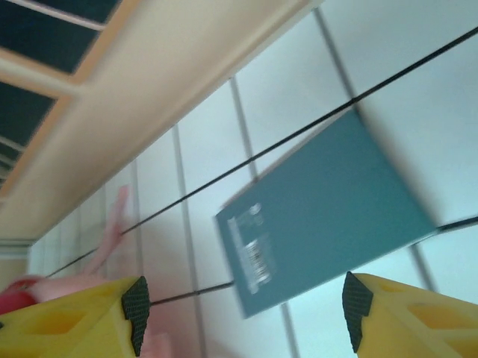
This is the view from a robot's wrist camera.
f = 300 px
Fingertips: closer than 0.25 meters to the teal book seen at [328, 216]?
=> yep
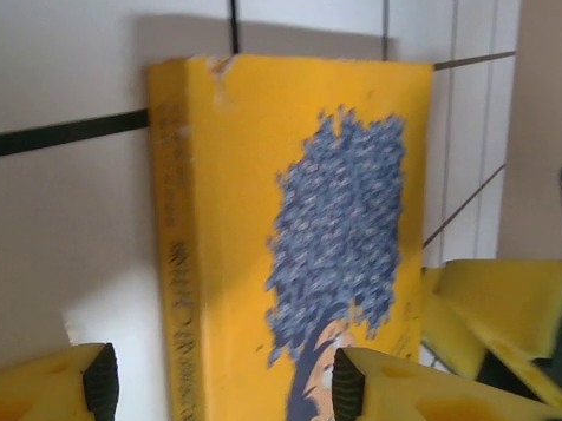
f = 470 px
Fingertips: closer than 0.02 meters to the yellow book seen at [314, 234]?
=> nope
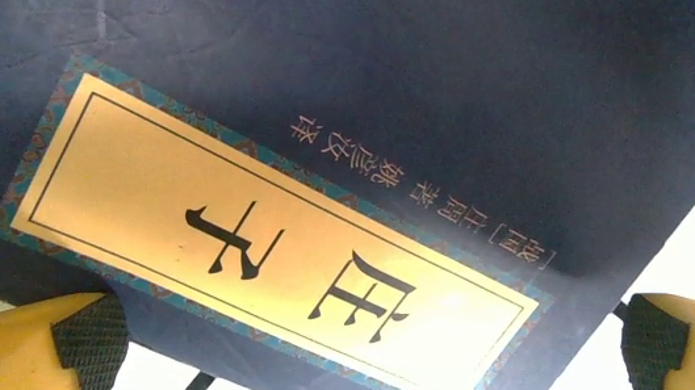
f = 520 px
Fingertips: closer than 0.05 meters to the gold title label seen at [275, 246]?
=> yep
